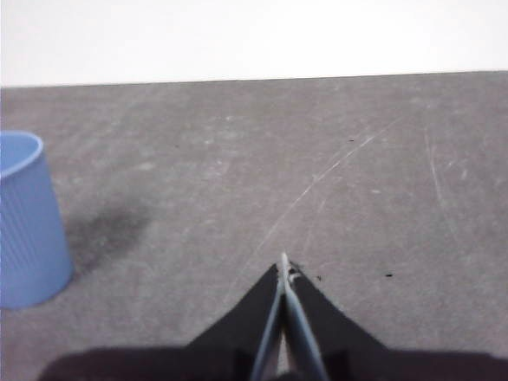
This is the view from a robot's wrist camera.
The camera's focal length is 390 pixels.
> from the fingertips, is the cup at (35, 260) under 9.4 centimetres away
no
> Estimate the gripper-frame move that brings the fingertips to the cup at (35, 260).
left 16.2 centimetres / down 5.9 centimetres / forward 11.0 centimetres
